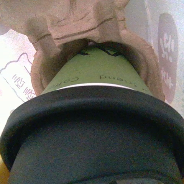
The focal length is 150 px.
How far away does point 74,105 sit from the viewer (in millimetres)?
55

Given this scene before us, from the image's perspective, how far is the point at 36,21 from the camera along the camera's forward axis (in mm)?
103

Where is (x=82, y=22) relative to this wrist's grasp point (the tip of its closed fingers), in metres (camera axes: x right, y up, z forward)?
(-0.009, 0.083, 0.008)

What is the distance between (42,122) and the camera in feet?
0.202

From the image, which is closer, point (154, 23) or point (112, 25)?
point (112, 25)

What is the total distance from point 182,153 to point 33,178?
6.3cm

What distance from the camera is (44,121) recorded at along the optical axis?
0.061 m

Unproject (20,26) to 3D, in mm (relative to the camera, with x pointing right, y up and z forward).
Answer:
(-49, 45, 105)

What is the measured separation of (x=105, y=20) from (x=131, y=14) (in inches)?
1.59

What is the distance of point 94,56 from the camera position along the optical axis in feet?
0.318

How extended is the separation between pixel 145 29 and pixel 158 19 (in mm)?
13

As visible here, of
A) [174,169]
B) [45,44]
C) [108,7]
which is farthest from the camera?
[45,44]

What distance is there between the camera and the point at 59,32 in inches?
4.11

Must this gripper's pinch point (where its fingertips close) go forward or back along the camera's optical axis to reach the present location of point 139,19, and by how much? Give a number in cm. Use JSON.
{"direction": "forward", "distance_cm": 3.5}

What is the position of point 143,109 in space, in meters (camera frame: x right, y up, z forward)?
(0.019, -0.007, 0.055)

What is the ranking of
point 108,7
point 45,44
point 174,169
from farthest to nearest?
point 45,44 > point 108,7 > point 174,169

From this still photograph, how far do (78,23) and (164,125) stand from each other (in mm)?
82

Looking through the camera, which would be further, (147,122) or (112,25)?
(112,25)

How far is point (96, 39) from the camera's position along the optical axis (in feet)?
0.352

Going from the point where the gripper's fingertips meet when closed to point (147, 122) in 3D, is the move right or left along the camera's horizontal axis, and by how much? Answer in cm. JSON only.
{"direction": "right", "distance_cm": 2.0}

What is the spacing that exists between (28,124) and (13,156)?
0.99 inches

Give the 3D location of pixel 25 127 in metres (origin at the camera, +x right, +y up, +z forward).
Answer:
(-0.028, -0.015, 0.063)

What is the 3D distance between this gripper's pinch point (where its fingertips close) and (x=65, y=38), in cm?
7.8

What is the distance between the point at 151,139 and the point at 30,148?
0.150ft

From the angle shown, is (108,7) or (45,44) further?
(45,44)

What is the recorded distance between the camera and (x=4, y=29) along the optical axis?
138 mm

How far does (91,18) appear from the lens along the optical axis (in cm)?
9.8
